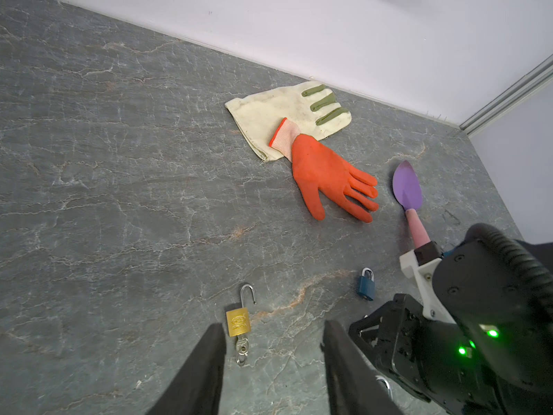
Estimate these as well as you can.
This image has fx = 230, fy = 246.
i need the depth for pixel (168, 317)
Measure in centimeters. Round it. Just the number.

25

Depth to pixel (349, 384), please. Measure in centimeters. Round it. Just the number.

7

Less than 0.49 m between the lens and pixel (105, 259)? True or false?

True

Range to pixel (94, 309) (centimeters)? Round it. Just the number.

23

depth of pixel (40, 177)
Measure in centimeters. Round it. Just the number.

26

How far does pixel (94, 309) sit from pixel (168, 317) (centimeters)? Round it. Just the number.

7

